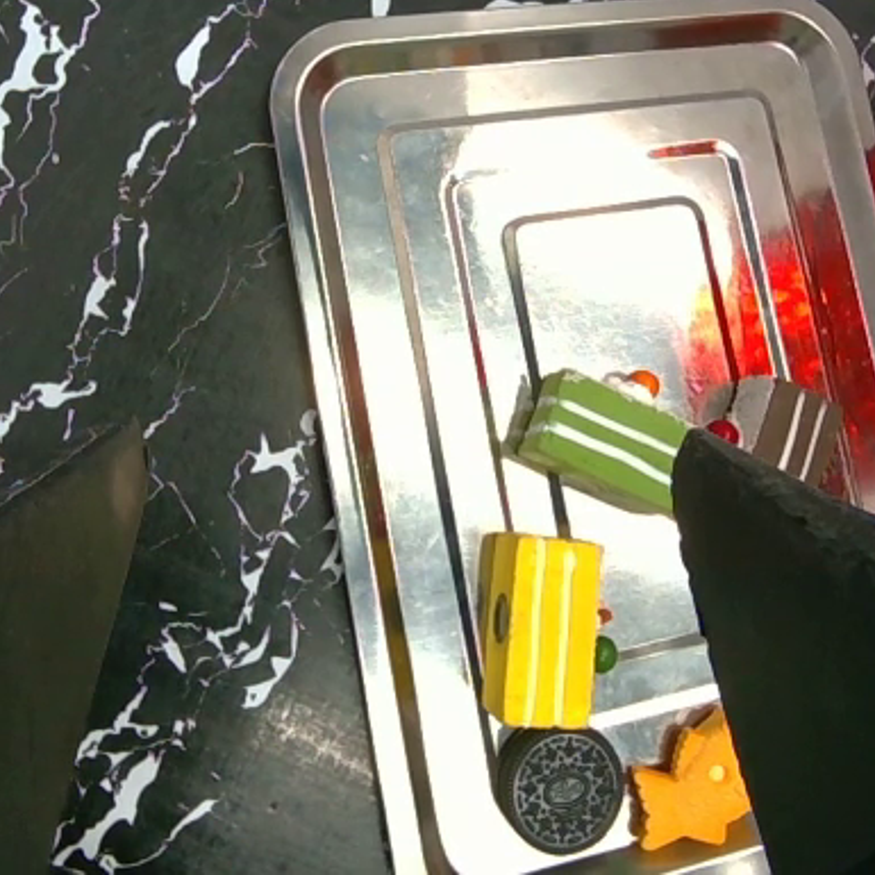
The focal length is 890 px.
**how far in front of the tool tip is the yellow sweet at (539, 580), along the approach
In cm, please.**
That'd be 5.4 cm.

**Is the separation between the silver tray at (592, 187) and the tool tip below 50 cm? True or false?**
true

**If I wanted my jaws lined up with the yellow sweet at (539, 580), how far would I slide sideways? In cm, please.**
4.5 cm to the right.

